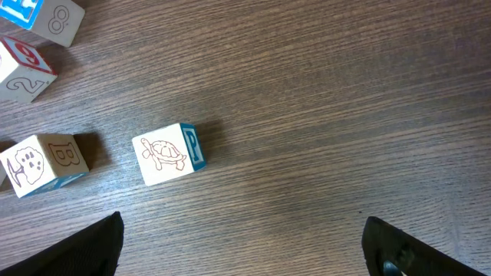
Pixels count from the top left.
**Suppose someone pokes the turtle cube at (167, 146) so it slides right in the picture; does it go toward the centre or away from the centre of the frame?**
toward the centre

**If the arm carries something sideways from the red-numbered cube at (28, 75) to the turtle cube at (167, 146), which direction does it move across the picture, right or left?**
right

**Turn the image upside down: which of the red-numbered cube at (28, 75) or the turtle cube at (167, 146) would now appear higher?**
the turtle cube

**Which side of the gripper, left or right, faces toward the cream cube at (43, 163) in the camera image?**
left

